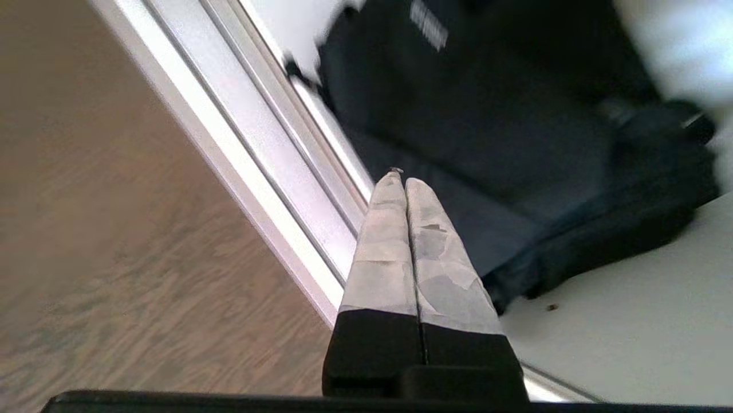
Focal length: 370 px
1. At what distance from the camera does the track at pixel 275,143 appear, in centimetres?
Approx. 37 cm
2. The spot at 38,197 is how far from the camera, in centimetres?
Approx. 34 cm
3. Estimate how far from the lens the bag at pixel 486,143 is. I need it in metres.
Approx. 0.35 m
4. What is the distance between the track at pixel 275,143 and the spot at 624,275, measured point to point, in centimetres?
Approx. 38 cm
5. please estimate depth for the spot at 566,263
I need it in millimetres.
Approx. 371 mm
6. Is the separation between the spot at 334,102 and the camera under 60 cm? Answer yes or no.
Yes
